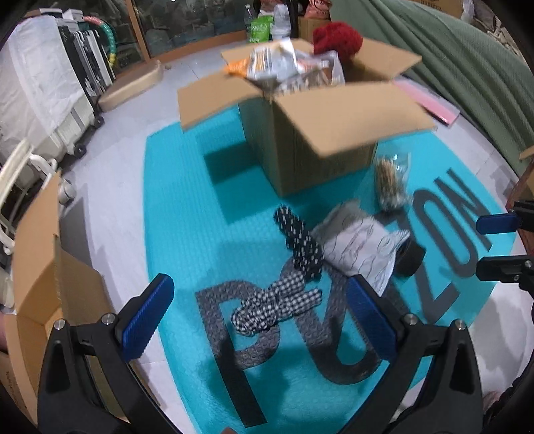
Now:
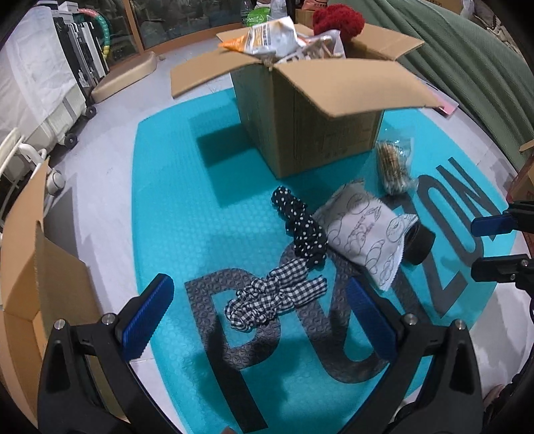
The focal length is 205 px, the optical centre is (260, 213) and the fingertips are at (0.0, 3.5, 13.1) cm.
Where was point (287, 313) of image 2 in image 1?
[286, 321]
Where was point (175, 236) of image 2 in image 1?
[186, 250]
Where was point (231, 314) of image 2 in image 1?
[236, 321]
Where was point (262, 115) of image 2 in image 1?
[265, 139]
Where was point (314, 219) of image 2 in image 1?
[312, 236]
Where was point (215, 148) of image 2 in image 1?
[221, 165]
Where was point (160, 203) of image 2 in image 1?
[171, 218]
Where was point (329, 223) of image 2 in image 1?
[325, 239]
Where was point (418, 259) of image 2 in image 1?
[408, 273]
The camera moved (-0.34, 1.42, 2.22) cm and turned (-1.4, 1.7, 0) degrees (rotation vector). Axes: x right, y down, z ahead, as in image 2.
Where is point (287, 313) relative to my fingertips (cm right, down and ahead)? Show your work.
In image 1: (286, 321)
Lens distortion: too large to triangulate
Estimated depth ~ 17.3 cm
Right of the camera ~ 2.5 cm
Down from the camera ~ 9.3 cm
From the fingertips = (right, down, depth) - fingertips = (2.5, 9.3, 17.3) - (0.0, 3.5, 13.1) = (2.5, 5.8, 4.2) cm
Between the fingers? no
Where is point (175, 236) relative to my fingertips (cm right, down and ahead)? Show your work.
In image 1: (186, 250)
Lens distortion: small
With the camera's turn undone = (186, 250) rotated by (1.4, -1.7, 0) degrees = (179, 245)
Parallax in y = 245 - 236 = 9 px, too small to triangulate
Estimated depth ~ 22.6 cm
Right of the camera ~ -10.0 cm
Down from the camera ~ 2.7 cm
From the fingertips = (right, down, depth) - fingertips = (-10.0, 2.7, 22.6) - (0.0, 3.5, 13.1) = (-10.0, -0.8, 9.5) cm
Between the fingers? no
